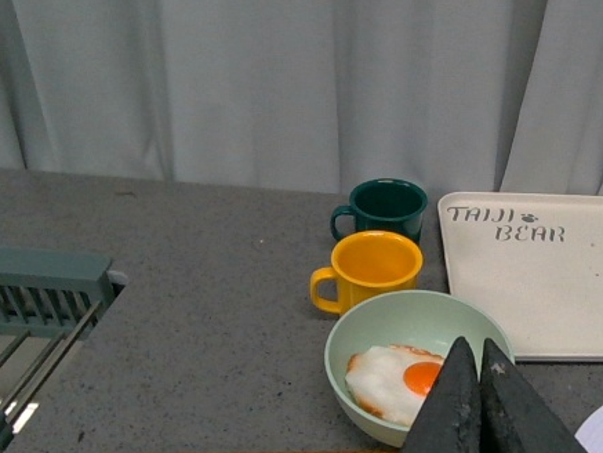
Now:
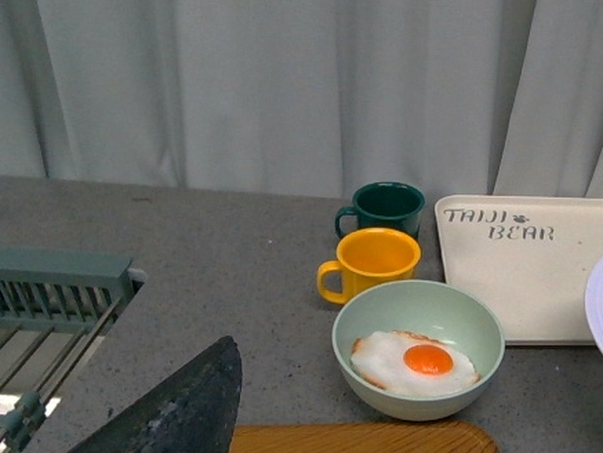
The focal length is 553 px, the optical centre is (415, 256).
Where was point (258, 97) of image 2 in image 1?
[249, 85]
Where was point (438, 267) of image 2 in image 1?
[441, 271]
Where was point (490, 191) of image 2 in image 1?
[497, 187]
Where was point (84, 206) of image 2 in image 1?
[64, 201]
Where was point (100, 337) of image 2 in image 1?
[78, 343]
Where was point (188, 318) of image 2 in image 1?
[170, 327]
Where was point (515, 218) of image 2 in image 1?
[523, 218]
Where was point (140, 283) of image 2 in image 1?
[120, 287]
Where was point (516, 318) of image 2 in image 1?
[526, 330]
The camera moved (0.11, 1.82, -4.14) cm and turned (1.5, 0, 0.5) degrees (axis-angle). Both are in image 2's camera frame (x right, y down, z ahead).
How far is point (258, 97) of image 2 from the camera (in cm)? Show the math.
Same point in image 1: (249, 85)
Lens distortion: small
Corrected for the turn = (249, 85) rotated by (-1.5, 0, -0.5) degrees = (249, 102)
Parallax in x = 249 − 258 = -9 px, too small to triangulate
Depth ≈ 65.0 cm
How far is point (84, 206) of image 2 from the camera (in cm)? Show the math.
Same point in image 1: (64, 201)
Lens distortion: small
Corrected for the turn = (64, 201) rotated by (-1.5, 0, -0.5) degrees = (64, 219)
Parallax in x = 64 − 84 = -20 px
Pixels from centre = 64 − 415 = -351 px
Depth = (focal length × move right − pixels from centre × move ahead) / parallax = (553 × 0.11 − (-351) × (-4.14)) / (-20) = (60.83 − 1453.14) / (-20) = -1392.31 / (-20) = 69.6 cm
